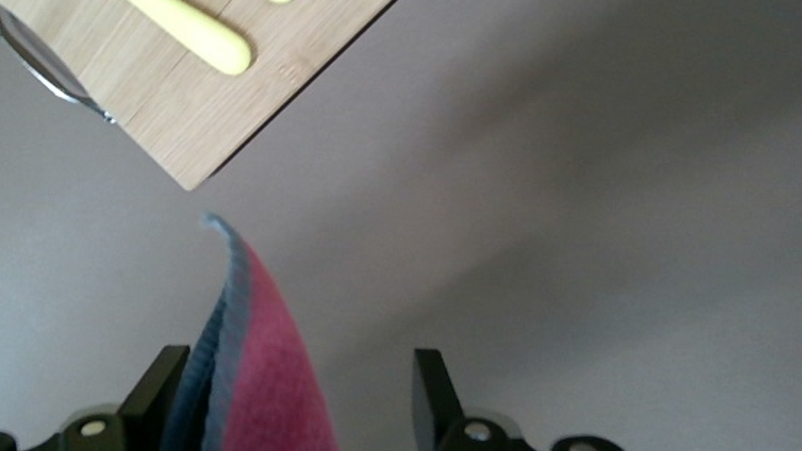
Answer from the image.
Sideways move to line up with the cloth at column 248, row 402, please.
Left by 1.2 centimetres.

